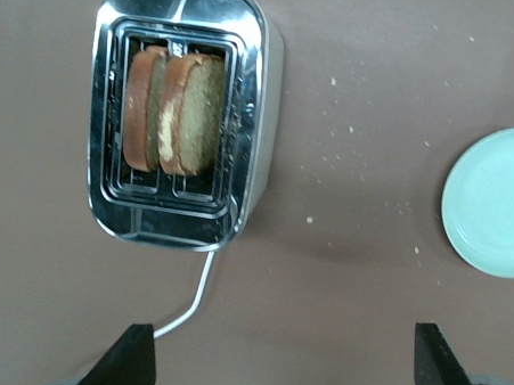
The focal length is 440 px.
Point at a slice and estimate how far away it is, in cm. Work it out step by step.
Pixel: (192, 98)
Endpoints: (185, 174), (195, 55)
Span in the image = √((195 − 185)² + (174 − 55)²) = 119 px
Physical span ≈ 10.2 cm
Depth = focal length × physical span / span in the image = 440 × 10.2 / 119 = 37.7 cm
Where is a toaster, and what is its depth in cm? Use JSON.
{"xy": [177, 11], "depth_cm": 37.4}
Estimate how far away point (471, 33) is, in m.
0.55
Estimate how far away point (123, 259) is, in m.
0.61
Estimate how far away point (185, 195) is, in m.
0.41
